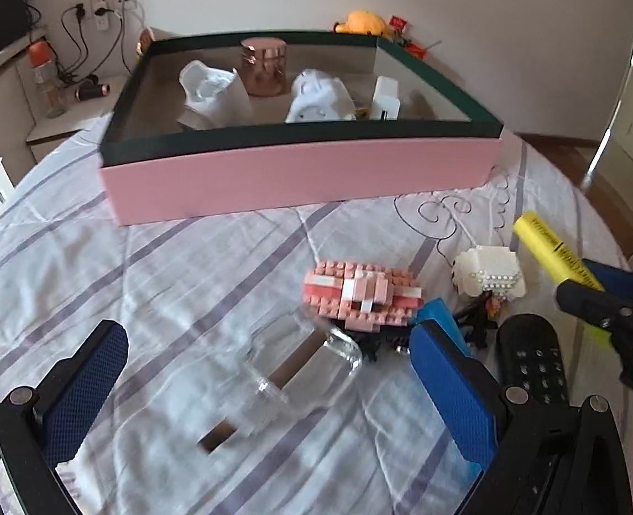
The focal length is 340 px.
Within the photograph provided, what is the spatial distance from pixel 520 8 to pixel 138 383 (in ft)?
6.643

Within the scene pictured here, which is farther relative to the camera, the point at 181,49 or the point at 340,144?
the point at 181,49

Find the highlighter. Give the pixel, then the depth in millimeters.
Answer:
(544, 242), 165 millimeters

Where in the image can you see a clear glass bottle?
(301, 364)

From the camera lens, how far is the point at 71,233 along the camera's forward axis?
0.581ft

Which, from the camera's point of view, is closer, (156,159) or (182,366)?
(182,366)

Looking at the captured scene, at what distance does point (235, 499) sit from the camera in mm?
106

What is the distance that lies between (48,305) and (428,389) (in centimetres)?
18.5

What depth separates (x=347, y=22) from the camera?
1002 millimetres

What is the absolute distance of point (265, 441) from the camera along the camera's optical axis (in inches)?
4.91

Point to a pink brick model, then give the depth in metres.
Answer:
(362, 297), 0.126 metres

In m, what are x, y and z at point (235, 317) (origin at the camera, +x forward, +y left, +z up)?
(0.160, 0.039, -0.030)

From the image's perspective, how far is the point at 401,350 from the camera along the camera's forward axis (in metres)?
0.154

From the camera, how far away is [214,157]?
0.175 meters

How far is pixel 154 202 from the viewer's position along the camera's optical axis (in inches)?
7.24

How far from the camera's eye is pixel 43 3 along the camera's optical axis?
643 millimetres

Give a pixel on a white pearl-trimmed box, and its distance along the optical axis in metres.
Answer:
(489, 275), 0.170 metres

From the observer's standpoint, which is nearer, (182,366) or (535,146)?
(182,366)

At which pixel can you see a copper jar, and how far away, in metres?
(265, 65), 0.287 metres

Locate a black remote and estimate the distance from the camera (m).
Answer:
(531, 358), 0.147 m

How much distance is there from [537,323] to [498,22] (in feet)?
5.783

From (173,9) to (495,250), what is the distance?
1250 millimetres

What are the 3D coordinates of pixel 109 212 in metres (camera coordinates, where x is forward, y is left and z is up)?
(0.194, 0.136, 0.028)
